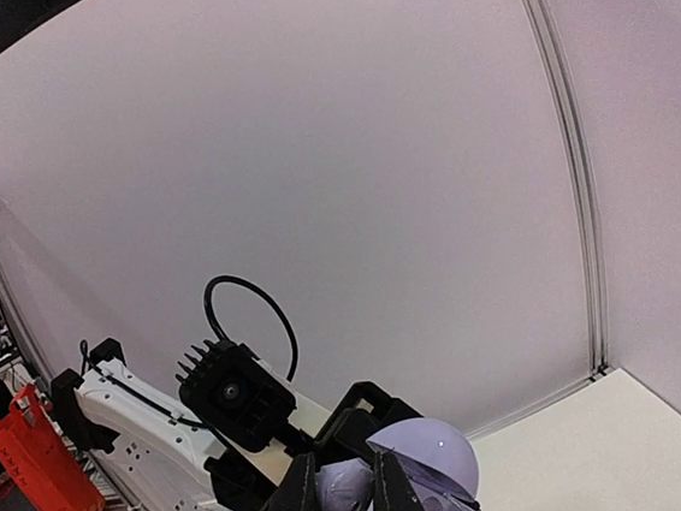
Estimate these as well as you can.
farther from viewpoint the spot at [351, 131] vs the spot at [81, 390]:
The spot at [351, 131]
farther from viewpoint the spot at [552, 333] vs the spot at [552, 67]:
The spot at [552, 333]
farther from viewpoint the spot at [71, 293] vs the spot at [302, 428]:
The spot at [71, 293]
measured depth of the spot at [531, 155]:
61.8 centimeters
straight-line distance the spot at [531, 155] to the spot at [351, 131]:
30.2 centimeters
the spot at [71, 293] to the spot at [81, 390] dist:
32.0 centimeters
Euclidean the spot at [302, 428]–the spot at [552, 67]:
66.1 centimeters
